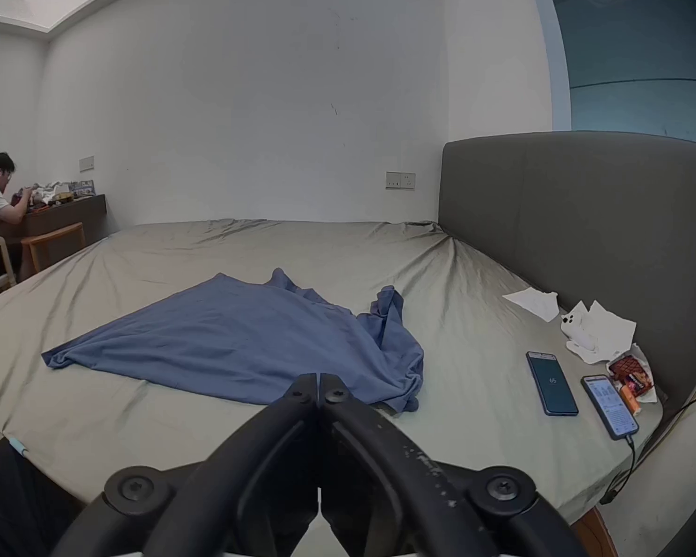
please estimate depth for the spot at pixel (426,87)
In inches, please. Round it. Approximately 49 inches.
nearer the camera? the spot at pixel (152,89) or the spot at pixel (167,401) It looks like the spot at pixel (167,401) is nearer.
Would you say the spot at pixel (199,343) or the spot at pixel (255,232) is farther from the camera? I think the spot at pixel (255,232).
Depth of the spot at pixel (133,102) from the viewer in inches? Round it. I'd estimate 41 inches.
